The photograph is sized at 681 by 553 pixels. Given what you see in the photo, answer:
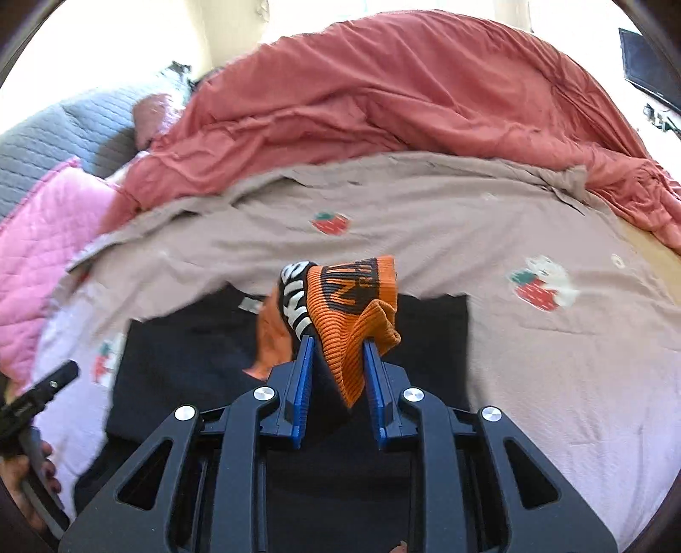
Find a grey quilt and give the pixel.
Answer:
[51, 141]

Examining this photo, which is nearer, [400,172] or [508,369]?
[508,369]

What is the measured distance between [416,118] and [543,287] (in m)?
0.384

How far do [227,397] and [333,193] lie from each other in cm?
36.1

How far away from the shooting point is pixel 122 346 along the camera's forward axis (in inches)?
10.42

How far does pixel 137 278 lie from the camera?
1.159ft

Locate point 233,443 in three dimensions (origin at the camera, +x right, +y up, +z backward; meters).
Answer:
(-0.026, -0.041, -0.052)

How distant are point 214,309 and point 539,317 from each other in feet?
1.185

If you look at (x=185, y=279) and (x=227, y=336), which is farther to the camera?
(x=185, y=279)

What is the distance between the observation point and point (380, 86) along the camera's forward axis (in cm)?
41.7

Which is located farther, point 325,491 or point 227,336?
point 227,336

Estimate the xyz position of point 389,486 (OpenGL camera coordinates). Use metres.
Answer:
(0.037, -0.146, -0.140)

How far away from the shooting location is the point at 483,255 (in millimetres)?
291

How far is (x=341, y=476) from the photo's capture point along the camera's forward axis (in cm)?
14.8

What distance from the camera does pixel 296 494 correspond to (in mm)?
141

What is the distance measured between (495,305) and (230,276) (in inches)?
12.42

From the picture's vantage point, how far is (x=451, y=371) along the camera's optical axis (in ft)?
0.647

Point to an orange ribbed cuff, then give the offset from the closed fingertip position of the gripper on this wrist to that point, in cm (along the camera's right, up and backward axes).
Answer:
[353, 293], offset (0.7, 3.0, -0.2)

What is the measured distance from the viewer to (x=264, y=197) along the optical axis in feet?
1.495

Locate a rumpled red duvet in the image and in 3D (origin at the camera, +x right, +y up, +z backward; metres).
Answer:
[383,106], at (0.092, 0.350, -0.438)
